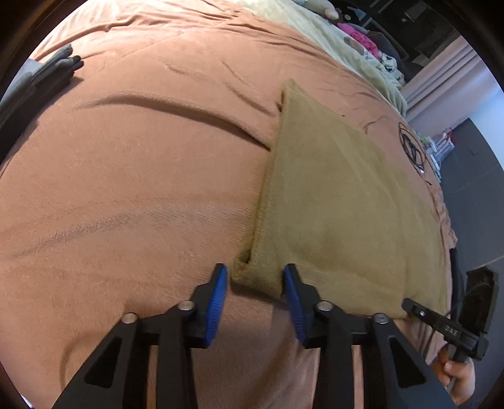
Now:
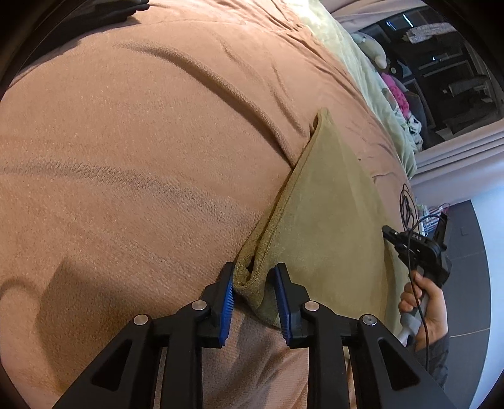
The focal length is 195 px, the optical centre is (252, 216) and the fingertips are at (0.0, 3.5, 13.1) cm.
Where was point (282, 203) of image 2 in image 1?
[265, 189]
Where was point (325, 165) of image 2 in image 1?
[302, 137]
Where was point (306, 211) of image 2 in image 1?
[293, 187]
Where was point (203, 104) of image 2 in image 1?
[164, 129]
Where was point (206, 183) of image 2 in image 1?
[187, 198]
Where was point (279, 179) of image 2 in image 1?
[259, 167]
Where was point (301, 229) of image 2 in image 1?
[293, 206]
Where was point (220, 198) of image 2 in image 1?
[203, 205]
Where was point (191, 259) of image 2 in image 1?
[196, 269]
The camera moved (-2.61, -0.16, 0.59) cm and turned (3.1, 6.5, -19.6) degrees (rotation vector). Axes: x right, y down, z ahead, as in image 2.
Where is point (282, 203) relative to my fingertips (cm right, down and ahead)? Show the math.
In image 1: (265, 189)
Lens distortion: small
Without the rotation = (265, 189) rotated by (-3.1, -6.5, 19.6) degrees = (250, 202)
Parallax in x = 250 - 282 = -32 px
Pixels from centre = 250 - 252 = -2 px
Depth = (focal length * move right - pixels from centre * move ahead) / parallax = (195 * (-2.61) - (-2) * 0.59) / (-32) = (-508.95 - (-1.18)) / (-32) = -507.77 / (-32) = 15.9 cm
Right of the camera = (x - centre x) * depth / focal length = (282 - 252) * 15.9 / 195 = 2.4 cm
Down from the camera = (y - centre y) * depth / focal length = (203 - 216) * 15.9 / 195 = -1.1 cm
From the fingertips = (right, down, depth) - fingertips = (2.4, -1.1, 15.9) - (0.0, 3.5, 13.1) = (2.4, -4.6, 2.8) cm
Between the fingers? no
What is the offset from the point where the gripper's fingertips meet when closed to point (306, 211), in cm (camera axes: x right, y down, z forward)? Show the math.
In image 1: (293, 187)
Lens distortion: small
Without the rotation = (293, 187) rotated by (-3.1, -6.5, 19.6) degrees = (276, 209)
Parallax in x = 276 - 306 = -30 px
Pixels from centre = 276 - 252 = 24 px
Depth = (focal length * move right - pixels from centre * move ahead) / parallax = (195 * (-2.61) - 24 * 0.59) / (-30) = (-508.95 - 14.16) / (-30) = -523.11 / (-30) = 17.4 cm
Right of the camera = (x - centre x) * depth / focal length = (306 - 252) * 17.4 / 195 = 4.8 cm
Down from the camera = (y - centre y) * depth / focal length = (211 - 216) * 17.4 / 195 = -0.4 cm
From the fingertips = (right, down, depth) - fingertips = (4.8, -0.4, 17.4) - (0.0, 3.5, 13.1) = (4.8, -3.9, 4.3) cm
Between the fingers? no
